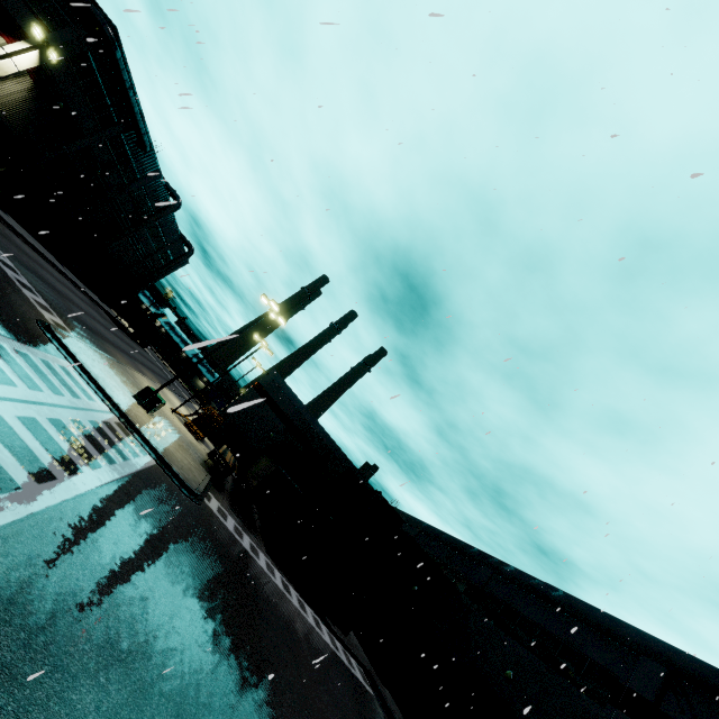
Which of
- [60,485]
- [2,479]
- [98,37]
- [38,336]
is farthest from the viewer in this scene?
[98,37]

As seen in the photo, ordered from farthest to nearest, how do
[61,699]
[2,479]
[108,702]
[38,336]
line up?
[38,336]
[2,479]
[108,702]
[61,699]

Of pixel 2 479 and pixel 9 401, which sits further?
pixel 9 401

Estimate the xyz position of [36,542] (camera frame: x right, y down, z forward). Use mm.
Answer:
(-5426, 3067, 6039)

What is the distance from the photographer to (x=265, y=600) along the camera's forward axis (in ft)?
49.6

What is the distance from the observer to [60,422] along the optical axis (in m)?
10.3

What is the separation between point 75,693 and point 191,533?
9.17 m

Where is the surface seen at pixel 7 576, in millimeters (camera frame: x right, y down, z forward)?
(-4944, 3052, 5047)

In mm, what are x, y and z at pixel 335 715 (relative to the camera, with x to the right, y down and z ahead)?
(-826, 12162, 12297)

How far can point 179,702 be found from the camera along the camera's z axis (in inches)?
243

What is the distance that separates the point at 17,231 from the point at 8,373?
30372 mm

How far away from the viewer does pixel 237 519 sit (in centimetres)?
2294

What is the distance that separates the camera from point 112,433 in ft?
45.4

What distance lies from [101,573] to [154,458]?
10035 mm

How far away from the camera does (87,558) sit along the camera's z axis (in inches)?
271

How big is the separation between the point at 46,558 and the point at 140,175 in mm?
46807

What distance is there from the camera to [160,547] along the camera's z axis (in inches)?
394

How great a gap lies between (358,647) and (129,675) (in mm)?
25247

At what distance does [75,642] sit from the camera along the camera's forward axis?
5.25 metres

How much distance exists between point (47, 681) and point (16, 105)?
3902 centimetres

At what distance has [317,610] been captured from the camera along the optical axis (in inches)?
882

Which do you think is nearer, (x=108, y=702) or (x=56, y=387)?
(x=108, y=702)
